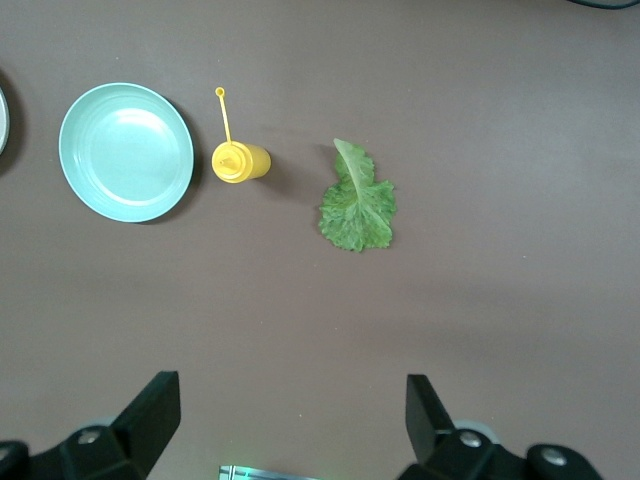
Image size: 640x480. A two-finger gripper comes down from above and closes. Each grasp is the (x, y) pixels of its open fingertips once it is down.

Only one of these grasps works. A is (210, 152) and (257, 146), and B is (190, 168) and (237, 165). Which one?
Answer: A

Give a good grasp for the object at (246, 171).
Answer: [[217, 186], [244, 124]]

